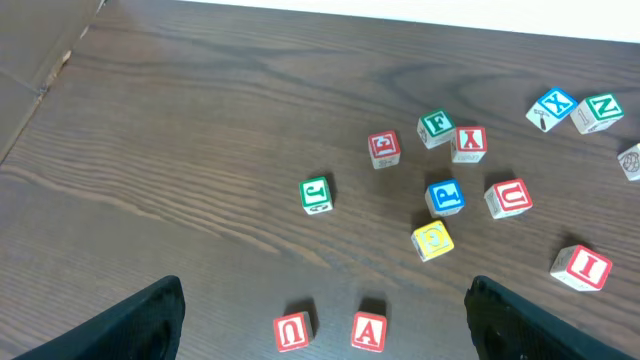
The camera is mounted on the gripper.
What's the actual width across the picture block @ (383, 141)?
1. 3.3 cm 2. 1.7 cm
1
